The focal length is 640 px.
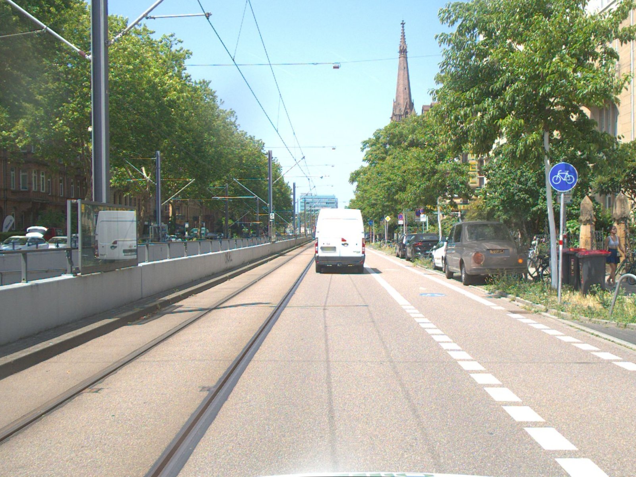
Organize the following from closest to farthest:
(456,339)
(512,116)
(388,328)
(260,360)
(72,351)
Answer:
(260,360)
(72,351)
(456,339)
(388,328)
(512,116)

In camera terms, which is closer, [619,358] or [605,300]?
[619,358]

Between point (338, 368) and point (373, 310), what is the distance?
6039 millimetres

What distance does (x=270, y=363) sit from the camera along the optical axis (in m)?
7.95

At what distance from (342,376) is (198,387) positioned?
1576 mm

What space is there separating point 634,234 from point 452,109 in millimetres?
8163

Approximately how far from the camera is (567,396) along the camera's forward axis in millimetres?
6259

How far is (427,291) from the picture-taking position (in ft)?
59.2

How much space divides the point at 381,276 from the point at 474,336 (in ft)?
47.4

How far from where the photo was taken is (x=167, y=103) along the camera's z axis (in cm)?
5206

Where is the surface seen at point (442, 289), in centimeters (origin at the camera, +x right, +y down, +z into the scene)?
(362, 143, 1854)

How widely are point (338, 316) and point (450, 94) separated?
657cm

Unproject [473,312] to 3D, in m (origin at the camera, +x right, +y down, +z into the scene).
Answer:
(3.24, 1.47, 13.30)

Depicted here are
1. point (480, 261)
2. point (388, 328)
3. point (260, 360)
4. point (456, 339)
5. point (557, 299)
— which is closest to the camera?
point (260, 360)

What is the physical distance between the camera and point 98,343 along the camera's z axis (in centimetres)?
962

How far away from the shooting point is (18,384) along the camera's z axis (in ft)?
23.0

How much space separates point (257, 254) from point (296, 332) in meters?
25.8

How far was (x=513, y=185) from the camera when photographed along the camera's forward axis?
28.1 meters

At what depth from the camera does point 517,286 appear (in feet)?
53.1

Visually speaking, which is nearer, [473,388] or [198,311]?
[473,388]

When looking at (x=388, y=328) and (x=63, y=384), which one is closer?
(x=63, y=384)

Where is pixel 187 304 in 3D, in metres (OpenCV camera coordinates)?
(-3.00, 1.46, 14.97)

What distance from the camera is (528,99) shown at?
46.1 feet
